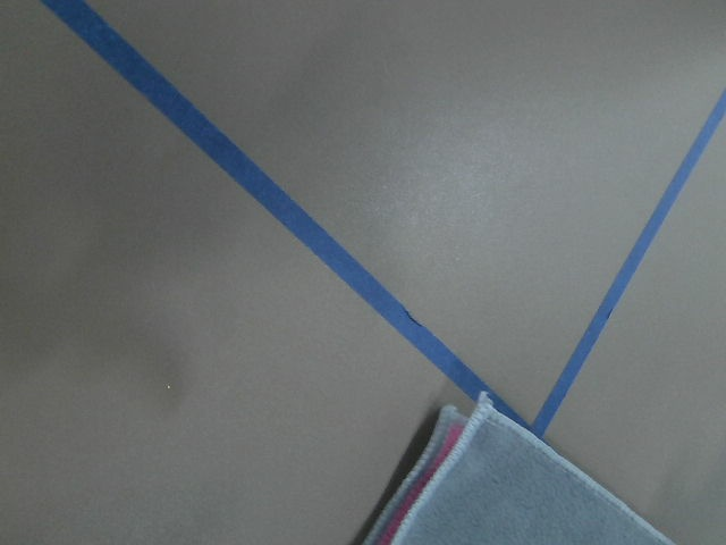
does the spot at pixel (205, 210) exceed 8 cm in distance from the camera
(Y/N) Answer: Y
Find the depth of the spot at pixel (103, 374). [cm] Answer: 18.4 cm
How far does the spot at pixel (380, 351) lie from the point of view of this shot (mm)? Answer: 230 mm
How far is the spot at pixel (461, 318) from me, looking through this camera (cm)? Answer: 24.8 cm
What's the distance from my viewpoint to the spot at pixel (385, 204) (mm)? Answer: 229 mm
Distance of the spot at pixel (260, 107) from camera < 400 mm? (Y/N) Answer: Y
